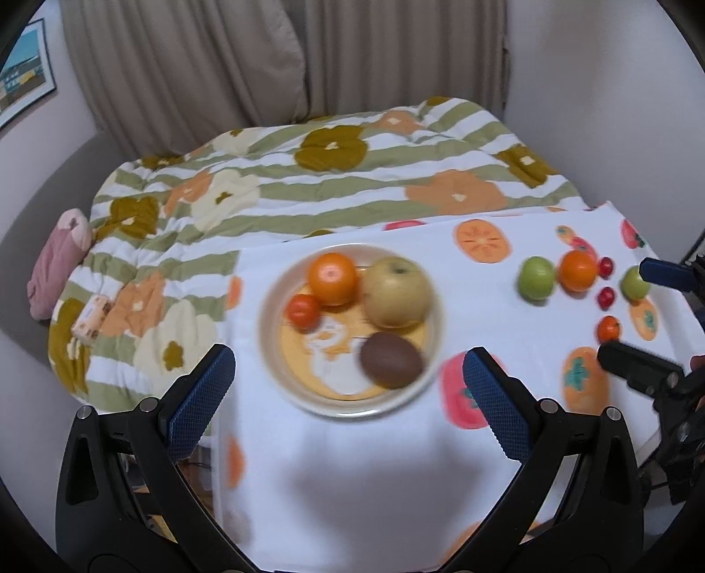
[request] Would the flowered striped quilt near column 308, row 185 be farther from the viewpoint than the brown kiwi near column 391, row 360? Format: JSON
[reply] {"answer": true}
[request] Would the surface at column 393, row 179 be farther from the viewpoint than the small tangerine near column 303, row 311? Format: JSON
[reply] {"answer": true}
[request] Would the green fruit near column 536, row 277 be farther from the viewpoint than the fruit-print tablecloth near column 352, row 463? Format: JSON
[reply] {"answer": true}
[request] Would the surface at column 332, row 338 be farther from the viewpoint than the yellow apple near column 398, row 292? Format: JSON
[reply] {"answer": true}
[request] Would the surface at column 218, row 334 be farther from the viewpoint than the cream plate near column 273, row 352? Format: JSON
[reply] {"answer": true}
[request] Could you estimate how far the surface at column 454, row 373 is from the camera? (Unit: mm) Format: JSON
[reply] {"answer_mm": 245}
